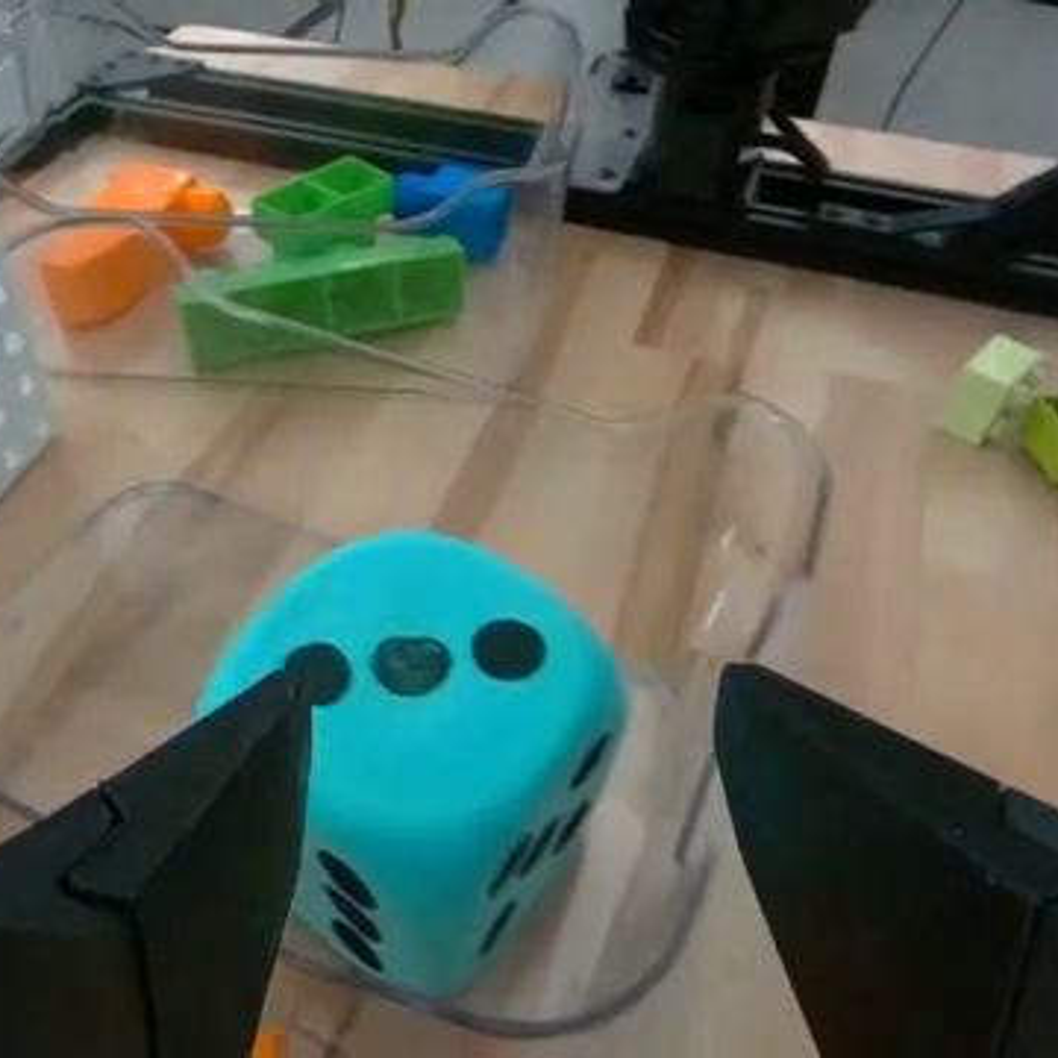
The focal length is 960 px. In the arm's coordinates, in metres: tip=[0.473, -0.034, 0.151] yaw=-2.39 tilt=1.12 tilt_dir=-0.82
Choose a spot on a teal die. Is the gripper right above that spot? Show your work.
Teal die: pixel (412, 747)
Where the gripper would land: below the picture
Gap right in the picture ≈ -0.013 m
Gap up in the picture ≈ 0.043 m
Picture right, in the arm's axes = (cos(yaw), sin(yaw)) = (cos(-2.39), sin(-2.39)) = (-0.731, -0.683)
Picture up, in the arm's axes = (-sin(yaw), cos(yaw)) = (0.683, -0.731)
Move = gap right × picture right + gap up × picture up = -0.013 × (-0.731, -0.683) + 0.043 × (0.683, -0.731) = (0.039, -0.023) m
New position = tip + move = (0.473, -0.034) + (0.039, -0.023) = (0.512, -0.057) m
Length of the move = √(0.039² + (-0.023)²) = 0.045 m
Lined up (within 0.02 m)? 0.045 ≥ 0.02, so no
